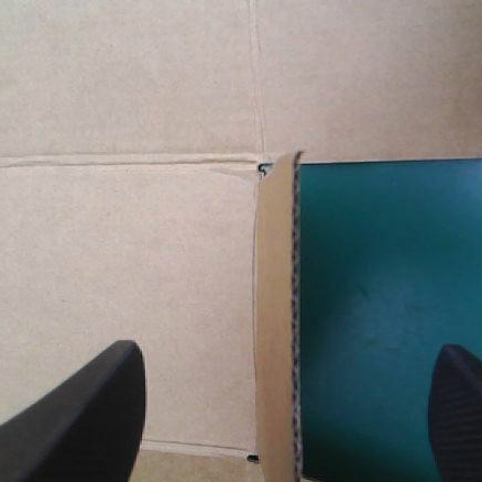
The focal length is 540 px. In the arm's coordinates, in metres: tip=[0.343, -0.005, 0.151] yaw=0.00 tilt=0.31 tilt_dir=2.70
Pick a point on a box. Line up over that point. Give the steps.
Box: at (105, 209)
Going straight down, the gripper lands at: (340, 287)
Gap right in the image ~ -0.089 m
Gap up in the image ~ 0.022 m
Image right, in the arm's axes = (cos(yaw), sin(yaw)) = (cos(0.00), sin(0.00)) = (1.000, 0.000)
Image up, in the arm's axes = (-sin(yaw), cos(yaw)) = (0.000, 1.000)
Move = gap right * image right + gap up * image up = -0.089 * (1.000, 0.000) + 0.022 * (0.000, 1.000) = (-0.089, 0.022) m
Goal = tip + move = (0.343, -0.005) + (-0.089, 0.022) = (0.254, 0.017) m
Length of the move = sqrt((-0.089)**2 + 0.022**2) = 0.092 m
Lined up before moving (within 0.02 m)? 0.092 >= 0.02, so no
